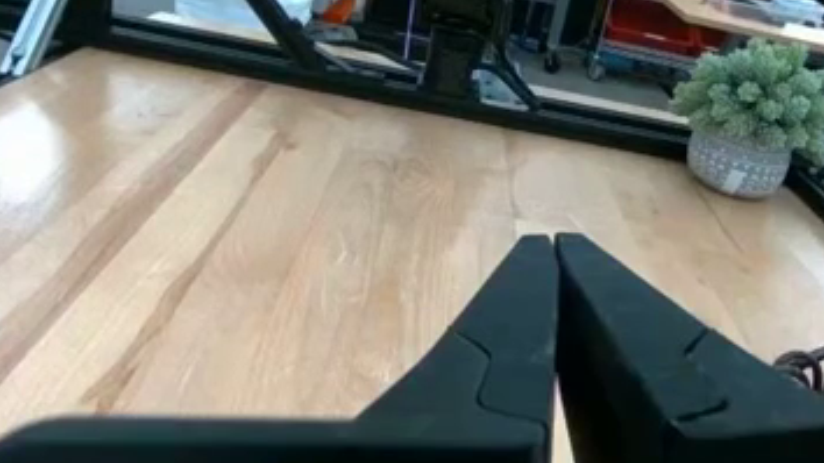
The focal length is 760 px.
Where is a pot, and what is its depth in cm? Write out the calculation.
Pixel: (743, 168)
Edges: (688, 156), (783, 178)
Apparent size = sqrt((783 - 688)**2 + (178 - 156)**2) = 98 px
Actual size ~ 8.6 cm
Distance from the camera = focal length * actual size / apparent size = 760 * 8.6 / 98 = 66.7 cm
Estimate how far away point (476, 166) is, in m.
0.642
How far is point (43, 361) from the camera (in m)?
0.326
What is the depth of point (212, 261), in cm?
42.5
